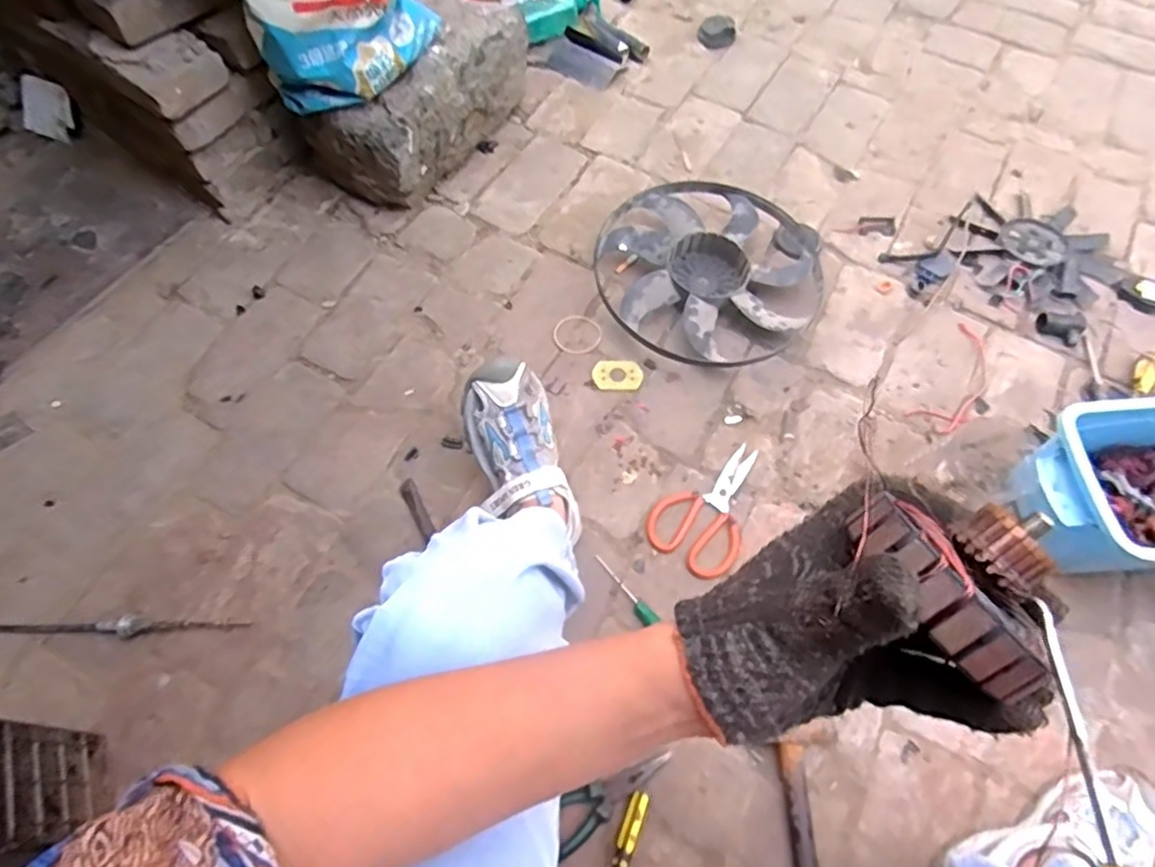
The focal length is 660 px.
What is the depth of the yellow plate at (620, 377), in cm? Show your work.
Edges: (590, 375), (644, 375)
True size ≈ 7.9 cm
Apparent size = 644 - 590 = 54 px
Depth = focal length × true size / apparent size = 660 × 7.9 / 54 = 96.6 cm
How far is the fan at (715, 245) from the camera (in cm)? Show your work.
Edges: (593, 274), (823, 274)
True size ≈ 36.5 cm
Apparent size = 823 - 593 = 230 px
Depth = focal length × true size / apparent size = 660 × 36.5 / 230 = 104.7 cm
